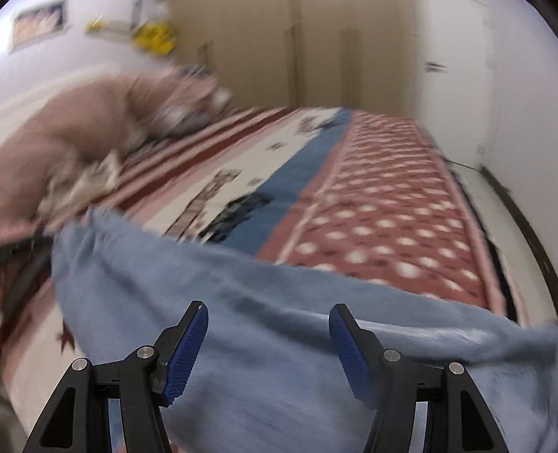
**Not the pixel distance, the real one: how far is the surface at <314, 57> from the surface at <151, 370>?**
202.7 cm

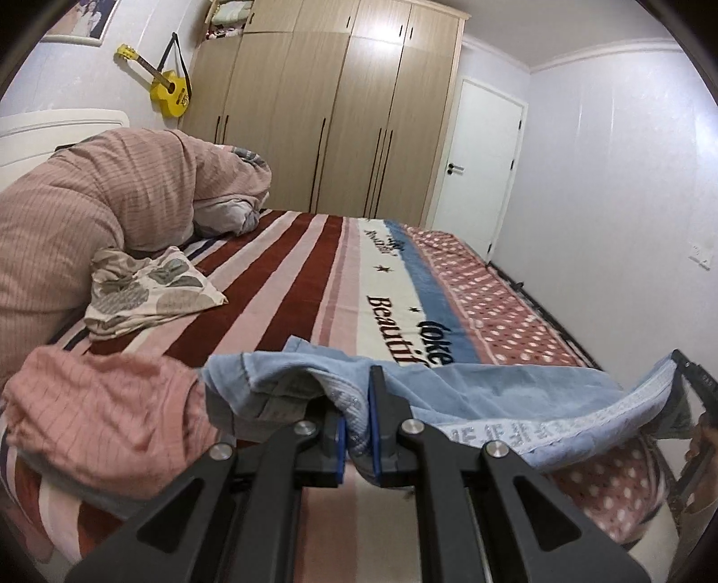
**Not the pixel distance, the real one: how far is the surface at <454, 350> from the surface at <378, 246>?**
57.6 cm

